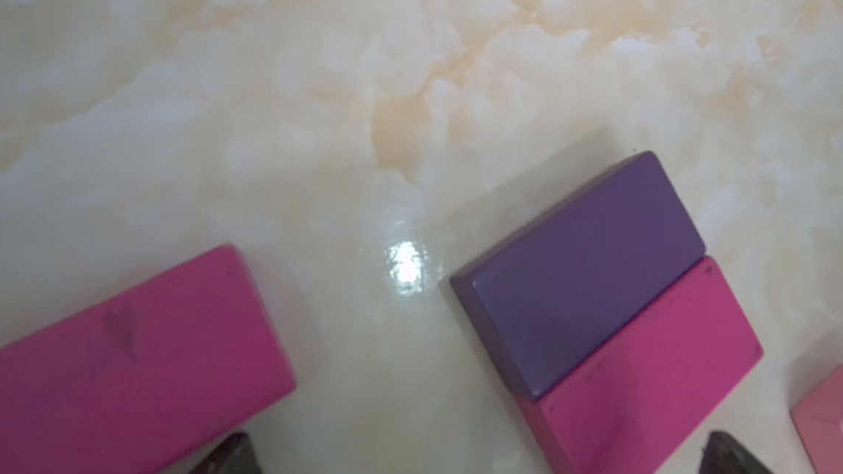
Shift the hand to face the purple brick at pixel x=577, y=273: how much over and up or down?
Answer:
0.9 inches to the right, 0.8 inches up
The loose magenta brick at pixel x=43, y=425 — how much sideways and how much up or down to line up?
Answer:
2.7 inches to the left, 0.8 inches up
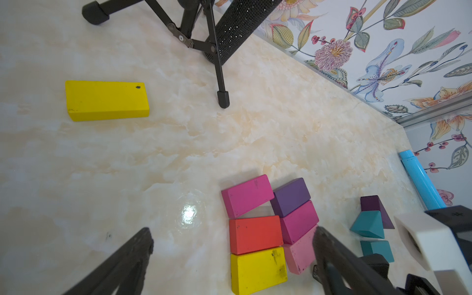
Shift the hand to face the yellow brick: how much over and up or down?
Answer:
0.9 inches to the right, 3.6 inches down
